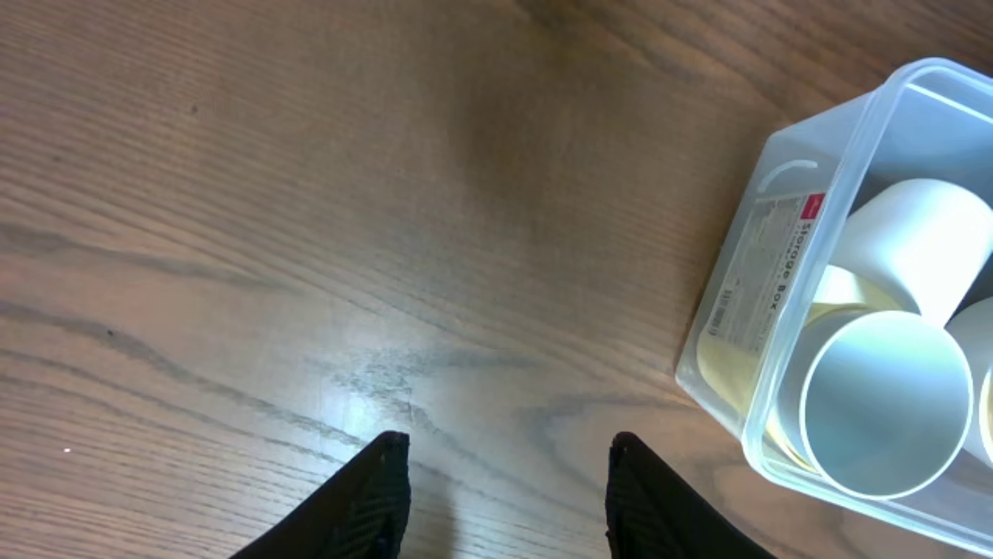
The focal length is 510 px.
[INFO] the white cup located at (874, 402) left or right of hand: right
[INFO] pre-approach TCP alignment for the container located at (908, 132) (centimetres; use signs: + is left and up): -19.1, +3.3
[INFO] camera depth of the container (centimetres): 23.2
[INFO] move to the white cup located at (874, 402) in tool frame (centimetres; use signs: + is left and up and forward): -16.4, -7.0, +10.2
